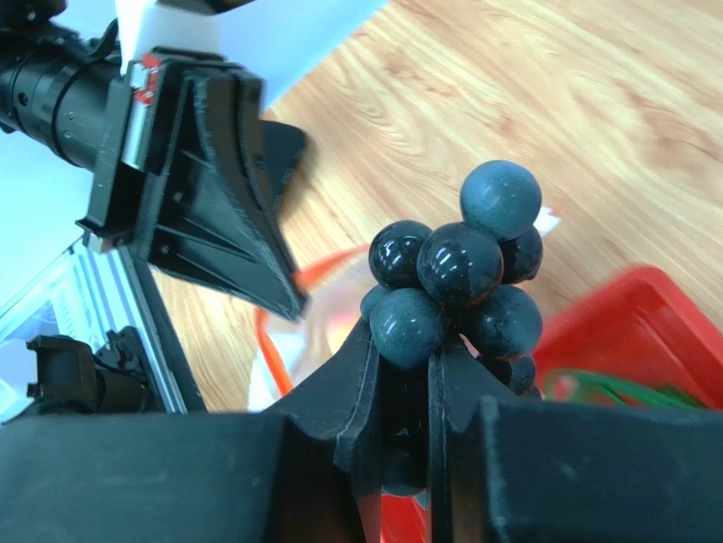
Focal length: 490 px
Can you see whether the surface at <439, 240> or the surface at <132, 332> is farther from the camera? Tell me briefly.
the surface at <132, 332>
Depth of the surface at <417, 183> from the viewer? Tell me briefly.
Approximately 54.4 centimeters.
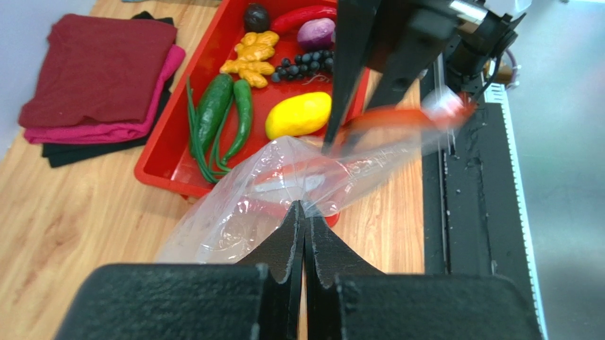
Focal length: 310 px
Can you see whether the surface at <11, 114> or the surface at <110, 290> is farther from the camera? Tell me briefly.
the surface at <11, 114>
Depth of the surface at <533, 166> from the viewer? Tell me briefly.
Approximately 52.7 centimeters.
